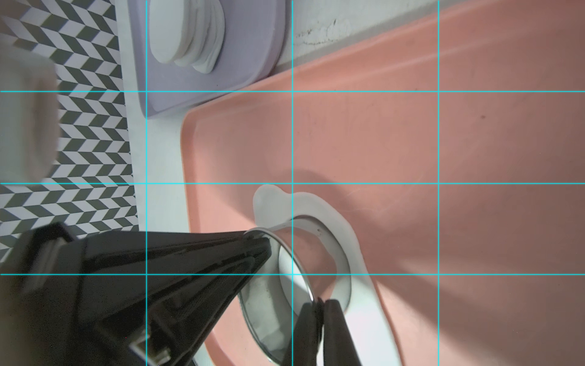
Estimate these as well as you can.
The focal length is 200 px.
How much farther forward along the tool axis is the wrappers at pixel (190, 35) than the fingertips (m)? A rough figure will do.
That'd be 0.12 m.
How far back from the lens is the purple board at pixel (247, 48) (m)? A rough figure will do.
0.15 m.
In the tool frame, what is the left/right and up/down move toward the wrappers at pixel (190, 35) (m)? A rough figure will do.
It needs 0.09 m to the left and 0.12 m up.
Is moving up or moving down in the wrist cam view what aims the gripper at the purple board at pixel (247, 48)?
I'd say up.
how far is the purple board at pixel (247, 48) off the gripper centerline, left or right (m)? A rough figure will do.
Should be 0.05 m to the left.
